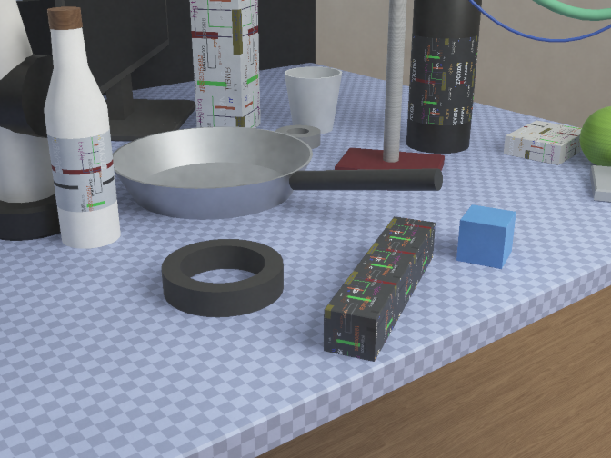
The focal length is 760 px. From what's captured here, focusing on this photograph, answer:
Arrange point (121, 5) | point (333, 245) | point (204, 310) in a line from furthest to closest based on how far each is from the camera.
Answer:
point (121, 5) > point (333, 245) > point (204, 310)

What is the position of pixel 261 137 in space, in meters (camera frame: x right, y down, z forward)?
(-0.058, -0.120, 0.999)

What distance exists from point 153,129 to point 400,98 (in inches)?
15.47

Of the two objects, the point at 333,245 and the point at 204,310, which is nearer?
the point at 204,310

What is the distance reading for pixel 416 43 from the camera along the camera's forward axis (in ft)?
3.34

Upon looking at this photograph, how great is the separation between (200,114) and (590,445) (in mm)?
1037

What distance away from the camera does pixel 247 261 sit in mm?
714

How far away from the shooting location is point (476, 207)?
2.461ft

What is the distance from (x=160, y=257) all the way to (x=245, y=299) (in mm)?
145

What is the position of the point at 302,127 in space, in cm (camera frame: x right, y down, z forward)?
(-0.5, -14.7, 110.5)

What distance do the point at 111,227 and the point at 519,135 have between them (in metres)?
0.56

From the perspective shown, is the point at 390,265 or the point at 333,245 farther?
the point at 333,245

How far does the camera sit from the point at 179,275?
0.66 m

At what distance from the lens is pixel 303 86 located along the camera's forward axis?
110.4 cm

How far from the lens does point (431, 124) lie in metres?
1.04

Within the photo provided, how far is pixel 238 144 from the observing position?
1007mm

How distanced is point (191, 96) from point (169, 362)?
864 mm

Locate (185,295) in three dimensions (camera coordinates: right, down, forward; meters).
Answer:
(-0.100, 0.056, 0.638)

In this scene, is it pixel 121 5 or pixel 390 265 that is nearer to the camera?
pixel 390 265

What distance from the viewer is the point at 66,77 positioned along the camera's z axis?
0.71 meters

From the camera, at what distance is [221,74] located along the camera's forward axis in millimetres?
1098

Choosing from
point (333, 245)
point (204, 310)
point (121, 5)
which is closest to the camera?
point (204, 310)

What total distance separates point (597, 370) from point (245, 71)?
1176 millimetres
